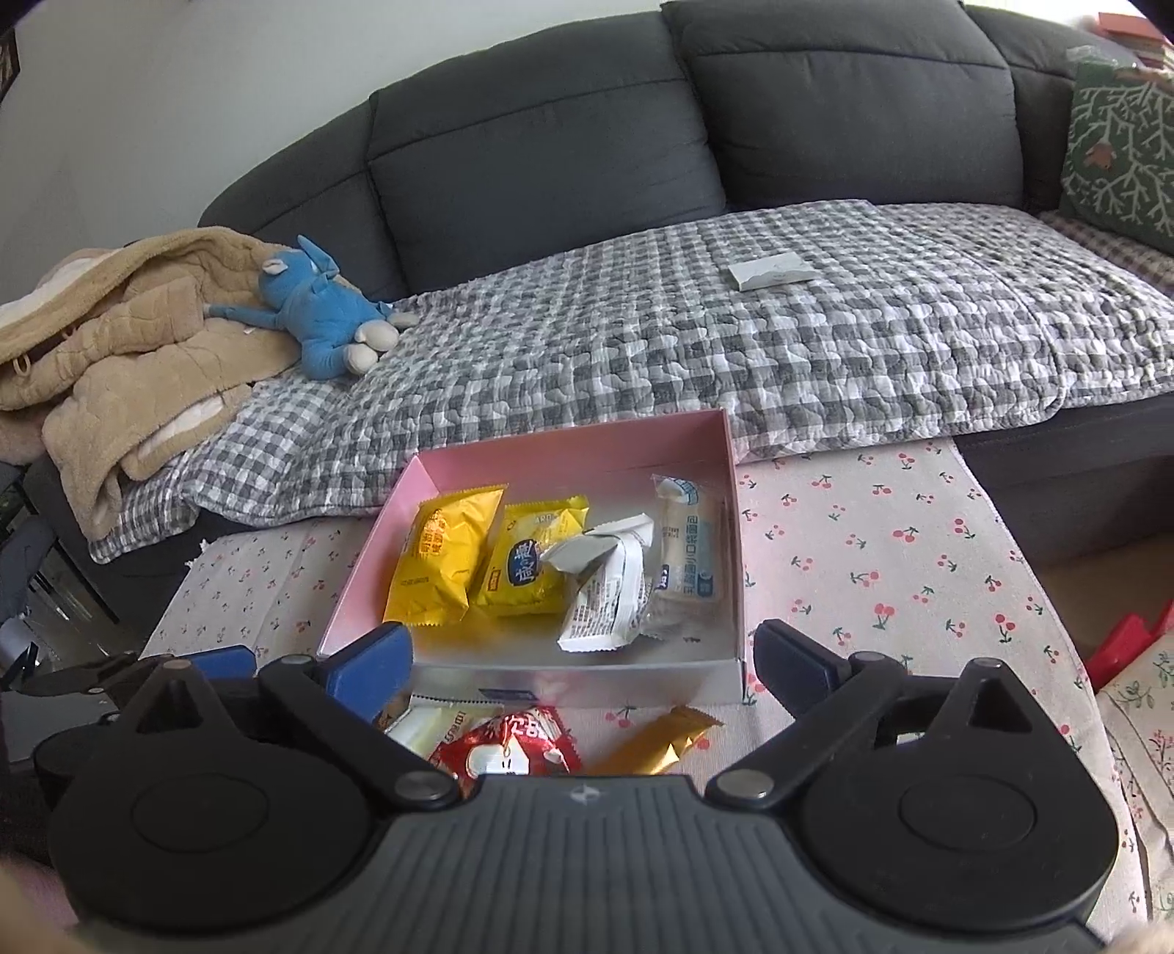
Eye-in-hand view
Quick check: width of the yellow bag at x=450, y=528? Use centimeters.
4.9 cm.
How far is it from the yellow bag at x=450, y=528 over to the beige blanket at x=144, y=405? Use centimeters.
63.9 cm.
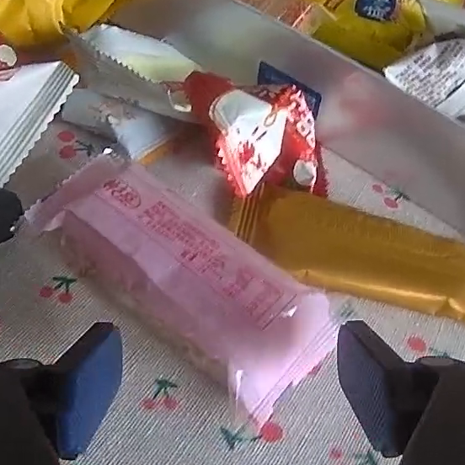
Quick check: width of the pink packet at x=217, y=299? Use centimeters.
3.5 cm.
